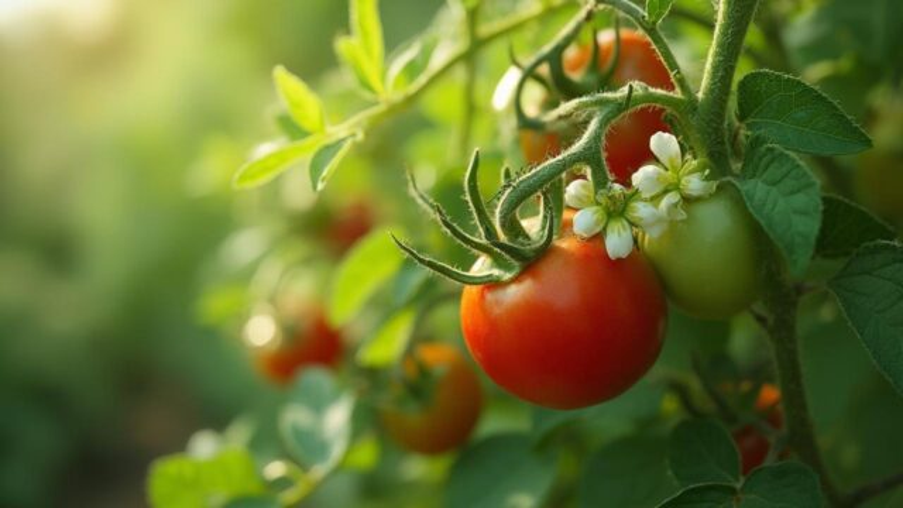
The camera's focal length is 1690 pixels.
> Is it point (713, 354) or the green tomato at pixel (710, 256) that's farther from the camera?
point (713, 354)
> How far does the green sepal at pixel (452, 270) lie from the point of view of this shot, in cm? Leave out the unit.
49.5
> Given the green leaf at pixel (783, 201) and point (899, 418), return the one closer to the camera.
green leaf at pixel (783, 201)
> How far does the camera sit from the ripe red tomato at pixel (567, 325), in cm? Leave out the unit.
49.7
